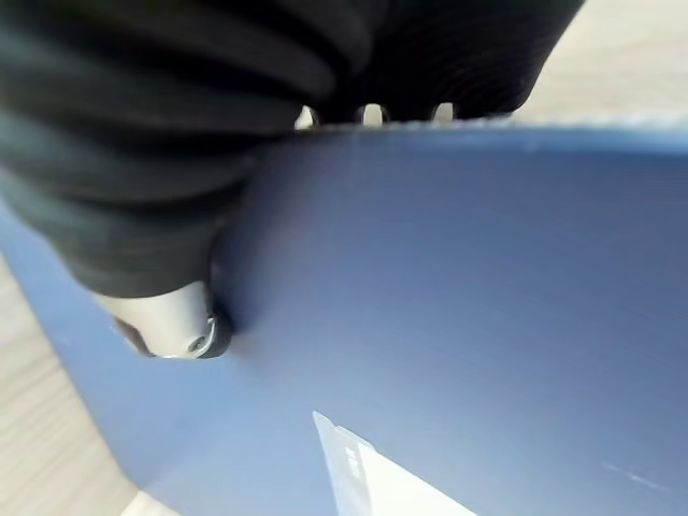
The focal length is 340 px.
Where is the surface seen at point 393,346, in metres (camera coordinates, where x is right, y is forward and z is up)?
(0.016, 0.084, -0.018)

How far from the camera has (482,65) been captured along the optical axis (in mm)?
65

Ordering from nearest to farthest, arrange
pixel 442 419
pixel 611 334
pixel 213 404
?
pixel 611 334 → pixel 442 419 → pixel 213 404

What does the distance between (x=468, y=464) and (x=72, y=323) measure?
170 millimetres

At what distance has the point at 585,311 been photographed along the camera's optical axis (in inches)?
2.43

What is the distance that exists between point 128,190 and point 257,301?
0.047 metres

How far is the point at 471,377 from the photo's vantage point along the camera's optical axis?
3.09 inches

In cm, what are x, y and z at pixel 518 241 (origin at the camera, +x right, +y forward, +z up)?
(3.4, 6.1, 0.6)

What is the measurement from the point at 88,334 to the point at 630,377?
0.192 metres

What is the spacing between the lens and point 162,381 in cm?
14.7

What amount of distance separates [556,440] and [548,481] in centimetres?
1.6

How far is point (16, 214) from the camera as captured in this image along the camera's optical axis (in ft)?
0.217

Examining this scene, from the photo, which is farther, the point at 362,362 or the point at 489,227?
the point at 362,362

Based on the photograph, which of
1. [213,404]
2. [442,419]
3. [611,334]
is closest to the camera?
[611,334]

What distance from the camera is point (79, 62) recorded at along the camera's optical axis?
44 millimetres

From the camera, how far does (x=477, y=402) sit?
0.081m

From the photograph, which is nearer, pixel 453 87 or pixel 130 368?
pixel 453 87

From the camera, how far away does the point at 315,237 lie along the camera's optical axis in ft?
0.258

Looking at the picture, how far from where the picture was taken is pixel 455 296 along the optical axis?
0.071 m

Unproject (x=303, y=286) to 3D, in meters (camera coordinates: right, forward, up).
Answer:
(-0.006, 0.087, -0.003)

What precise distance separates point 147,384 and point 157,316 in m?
0.085

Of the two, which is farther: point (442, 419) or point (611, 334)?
point (442, 419)
